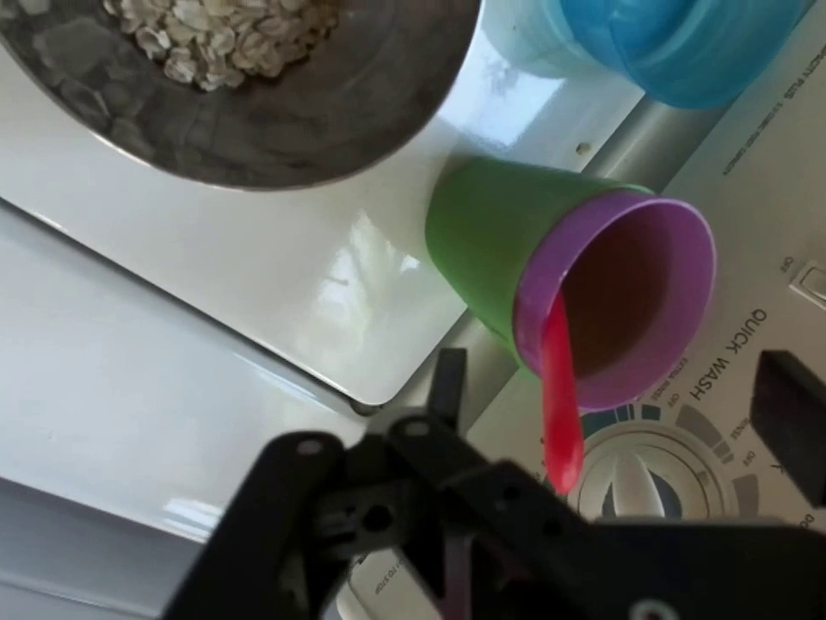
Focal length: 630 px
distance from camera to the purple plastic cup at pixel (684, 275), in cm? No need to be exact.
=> 23 centimetres
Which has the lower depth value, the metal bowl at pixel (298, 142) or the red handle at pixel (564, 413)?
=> the red handle
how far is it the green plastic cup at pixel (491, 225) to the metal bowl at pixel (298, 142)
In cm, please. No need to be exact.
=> 7 centimetres
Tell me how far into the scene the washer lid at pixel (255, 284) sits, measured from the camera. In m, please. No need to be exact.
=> 0.25 metres
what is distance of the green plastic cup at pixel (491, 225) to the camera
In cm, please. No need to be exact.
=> 22 centimetres
